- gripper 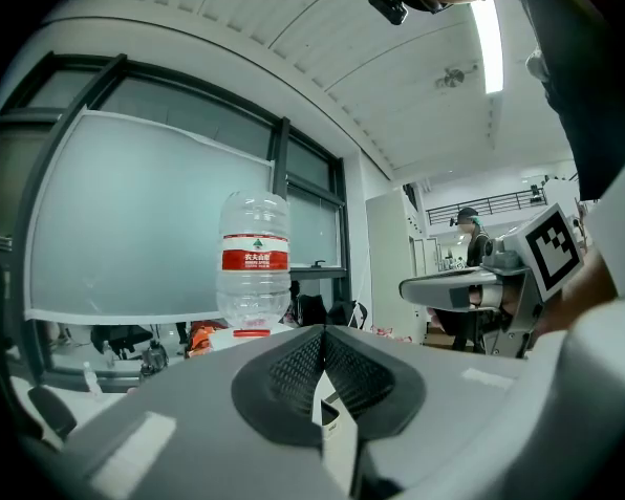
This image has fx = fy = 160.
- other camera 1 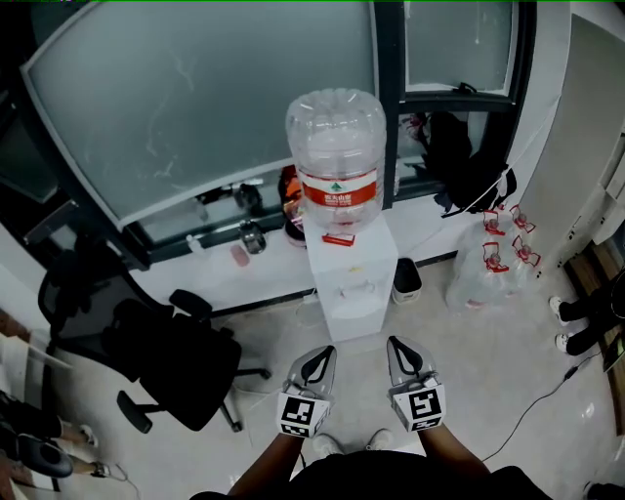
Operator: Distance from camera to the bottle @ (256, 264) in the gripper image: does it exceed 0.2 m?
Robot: yes
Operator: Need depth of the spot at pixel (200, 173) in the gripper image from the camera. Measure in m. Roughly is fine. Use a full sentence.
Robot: Looking through the camera, the spot at pixel (200, 173) in the gripper image is about 0.86 m away.
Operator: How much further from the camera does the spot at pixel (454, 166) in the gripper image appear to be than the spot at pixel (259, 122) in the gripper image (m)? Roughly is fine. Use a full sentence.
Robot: Relative to the camera, the spot at pixel (454, 166) in the gripper image is deeper than the spot at pixel (259, 122) in the gripper image by 0.55 m.
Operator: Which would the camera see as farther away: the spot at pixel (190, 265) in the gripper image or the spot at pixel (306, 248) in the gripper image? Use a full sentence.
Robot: Seen from the camera, of the spot at pixel (190, 265) in the gripper image and the spot at pixel (306, 248) in the gripper image the further one is the spot at pixel (306, 248) in the gripper image.
